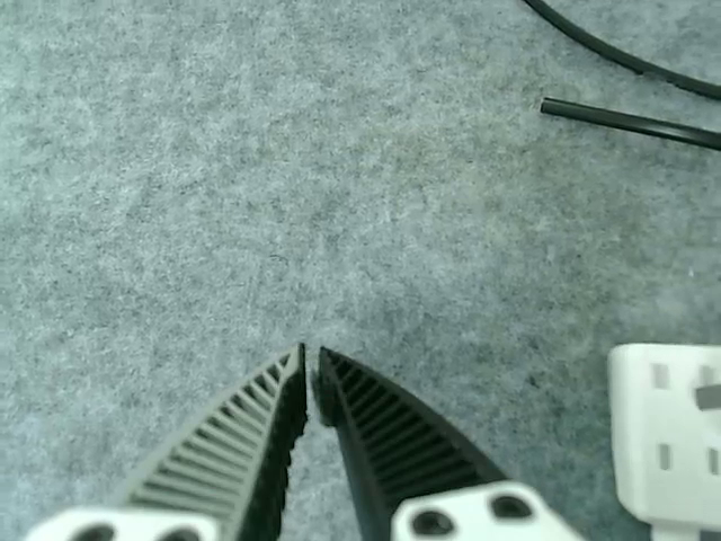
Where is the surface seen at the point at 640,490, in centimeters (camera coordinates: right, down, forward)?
(7.8, 6.1, 14.2)

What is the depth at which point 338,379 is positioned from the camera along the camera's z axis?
10.9 centimetres

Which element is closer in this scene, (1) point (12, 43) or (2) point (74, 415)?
(2) point (74, 415)

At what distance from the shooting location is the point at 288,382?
105 mm

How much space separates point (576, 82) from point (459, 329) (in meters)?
0.10

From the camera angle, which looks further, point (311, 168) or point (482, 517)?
point (311, 168)

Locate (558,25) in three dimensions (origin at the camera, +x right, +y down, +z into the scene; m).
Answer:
(0.076, -0.094, 0.196)

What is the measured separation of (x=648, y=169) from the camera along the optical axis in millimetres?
182

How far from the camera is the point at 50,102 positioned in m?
0.22

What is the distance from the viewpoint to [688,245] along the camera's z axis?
174 millimetres

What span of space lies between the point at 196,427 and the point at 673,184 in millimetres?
175

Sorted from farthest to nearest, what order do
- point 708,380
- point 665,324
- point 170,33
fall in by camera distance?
point 170,33
point 665,324
point 708,380

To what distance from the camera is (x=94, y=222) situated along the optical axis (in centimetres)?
20.1

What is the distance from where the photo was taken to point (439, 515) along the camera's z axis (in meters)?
0.07

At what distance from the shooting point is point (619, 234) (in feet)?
0.58

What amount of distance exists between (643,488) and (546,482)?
0.03 meters

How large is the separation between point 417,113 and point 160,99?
0.11 m

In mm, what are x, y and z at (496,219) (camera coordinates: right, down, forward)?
(50, -18, 183)

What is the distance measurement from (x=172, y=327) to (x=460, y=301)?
0.10 meters

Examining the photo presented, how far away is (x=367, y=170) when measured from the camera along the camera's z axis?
19.4 cm

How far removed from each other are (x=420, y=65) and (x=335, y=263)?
0.09 m

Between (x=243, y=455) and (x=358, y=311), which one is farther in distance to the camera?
(x=358, y=311)

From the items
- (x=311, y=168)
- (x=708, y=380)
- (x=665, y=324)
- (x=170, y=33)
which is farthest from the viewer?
(x=170, y=33)
